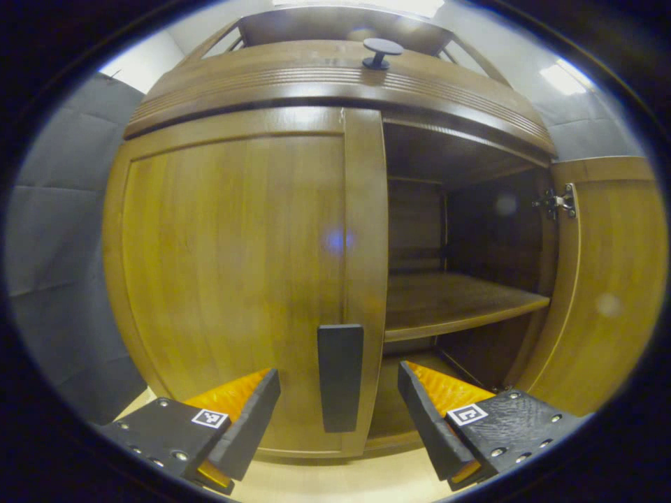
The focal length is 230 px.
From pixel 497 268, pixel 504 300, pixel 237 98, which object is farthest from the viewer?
pixel 497 268

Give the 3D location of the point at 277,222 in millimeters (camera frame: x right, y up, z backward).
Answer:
(-44, 25, -166)

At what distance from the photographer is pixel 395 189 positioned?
547 mm

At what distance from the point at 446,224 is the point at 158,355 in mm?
672

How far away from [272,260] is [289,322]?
61mm

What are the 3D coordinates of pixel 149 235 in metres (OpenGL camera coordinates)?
(-0.170, 0.018, -0.153)

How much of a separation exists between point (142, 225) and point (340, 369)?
0.737 ft

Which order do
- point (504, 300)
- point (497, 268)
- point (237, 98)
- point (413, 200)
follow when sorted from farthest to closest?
point (413, 200) > point (497, 268) > point (504, 300) > point (237, 98)

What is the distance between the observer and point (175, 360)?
6.59 inches

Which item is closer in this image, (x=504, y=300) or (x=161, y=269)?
(x=161, y=269)

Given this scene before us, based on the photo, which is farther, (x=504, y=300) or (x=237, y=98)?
(x=504, y=300)

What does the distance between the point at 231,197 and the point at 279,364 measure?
0.566 feet

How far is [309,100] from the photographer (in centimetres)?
15.8

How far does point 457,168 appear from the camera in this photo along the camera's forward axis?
1.008 feet

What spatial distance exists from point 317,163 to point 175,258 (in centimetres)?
15.1

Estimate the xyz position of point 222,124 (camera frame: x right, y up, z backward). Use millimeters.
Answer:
(-99, 129, -150)

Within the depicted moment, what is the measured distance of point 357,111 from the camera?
0.531 feet

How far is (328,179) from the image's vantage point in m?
0.167

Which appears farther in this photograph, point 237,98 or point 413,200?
point 413,200

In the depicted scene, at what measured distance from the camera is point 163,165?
0.484 feet

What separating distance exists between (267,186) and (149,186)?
4.83 inches

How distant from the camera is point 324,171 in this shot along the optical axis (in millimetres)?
166

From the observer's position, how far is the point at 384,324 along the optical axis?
0.179 m
